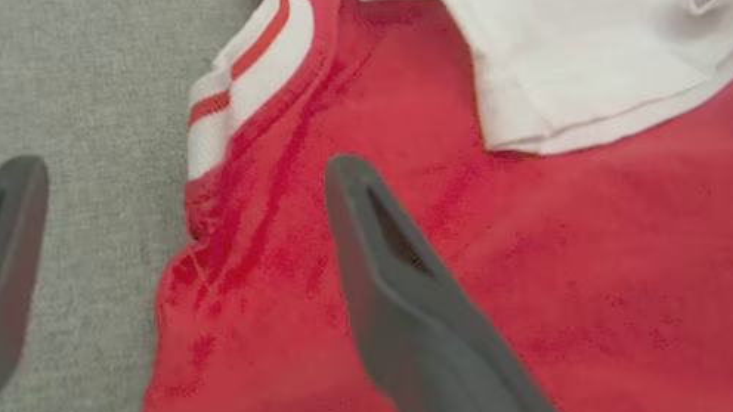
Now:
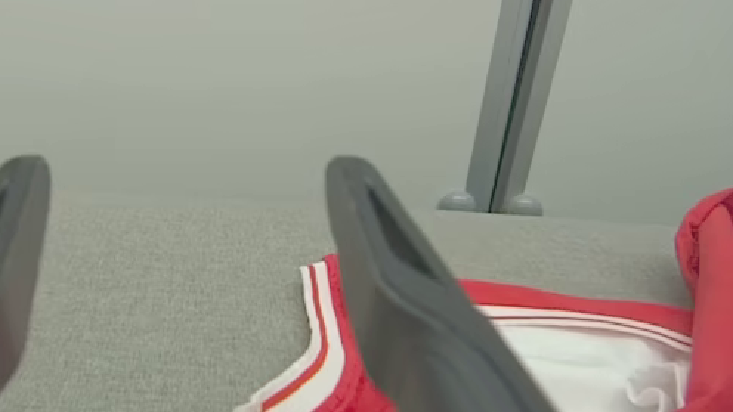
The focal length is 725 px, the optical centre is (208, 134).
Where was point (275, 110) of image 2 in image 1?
out of view
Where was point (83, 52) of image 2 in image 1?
out of view
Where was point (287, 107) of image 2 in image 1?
out of view
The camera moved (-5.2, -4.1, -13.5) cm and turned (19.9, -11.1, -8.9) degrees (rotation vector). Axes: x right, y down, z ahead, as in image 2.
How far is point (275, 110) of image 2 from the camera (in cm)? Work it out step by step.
Same point in image 1: out of view, so can't triangulate
Depth: about 74.9 cm
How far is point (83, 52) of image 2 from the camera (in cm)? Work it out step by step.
Same point in image 1: out of view, so can't triangulate
Depth: about 73.9 cm
